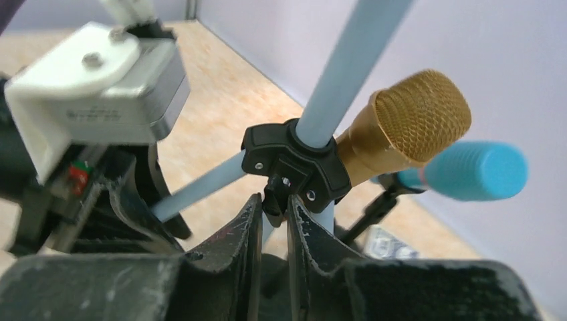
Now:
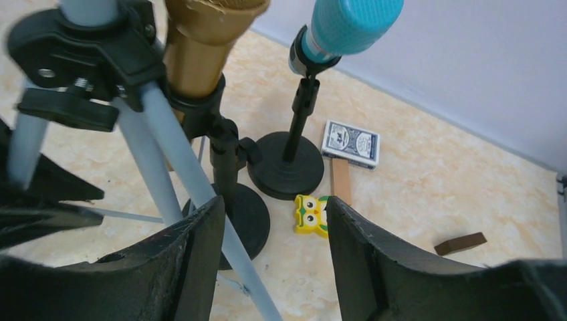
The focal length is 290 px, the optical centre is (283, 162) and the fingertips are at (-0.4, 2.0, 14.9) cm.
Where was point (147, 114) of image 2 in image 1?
[320, 215]
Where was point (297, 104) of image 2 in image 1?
[371, 210]
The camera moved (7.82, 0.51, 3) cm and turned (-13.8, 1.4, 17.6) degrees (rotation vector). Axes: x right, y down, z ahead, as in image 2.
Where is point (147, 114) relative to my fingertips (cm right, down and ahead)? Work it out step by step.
Match in image 1: (320, 215)
Lens distortion: small
With the camera's turn undone = (320, 215) rotated by (13.8, -1.4, -17.6) degrees = (316, 133)
Parallax in x = 316 - 147 = 169 px
Pixels from centre = 316 - 283 = 33 px
Depth = (focal length * move right - pixels from centre * move ahead) / parallax = (290 * 7.82 - 33 * 3) / 169 = (2267.8 - 99) / 169 = 2168.8 / 169 = 12.8 cm
Right of the camera = (x - centre x) * depth / focal length = (147 - 283) * 12.8 / 290 = -6.0 cm
Down from the camera = (y - centre y) * depth / focal length = (114 - 162) * 12.8 / 290 = -2.1 cm
From the fingertips = (right, down, depth) - fingertips = (-6.0, -2.1, 12.8) - (-0.4, 2.0, 14.9) = (-5.6, -4.1, -2.1) cm
Between the fingers? no
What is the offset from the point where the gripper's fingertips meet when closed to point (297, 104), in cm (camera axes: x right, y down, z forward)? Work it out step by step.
Match in image 1: (371, 210)
Lens distortion: small
With the camera's turn undone = (371, 210) rotated by (13.8, -1.4, -17.6) degrees = (363, 113)
Parallax in x = 363 - 297 = 66 px
Pixels from centre = 363 - 283 = 80 px
Depth = (focal length * move right - pixels from centre * move ahead) / parallax = (290 * 7.82 - 80 * 3) / 66 = (2267.8 - 240) / 66 = 2027.8 / 66 = 30.7 cm
Right of the camera = (x - centre x) * depth / focal length = (297 - 283) * 30.7 / 290 = 1.5 cm
Down from the camera = (y - centre y) * depth / focal length = (104 - 162) * 30.7 / 290 = -6.1 cm
From the fingertips = (right, down, depth) - fingertips = (1.5, -6.1, 30.7) - (-0.4, 2.0, 14.9) = (1.9, -8.1, 15.8) cm
Between the fingers? no
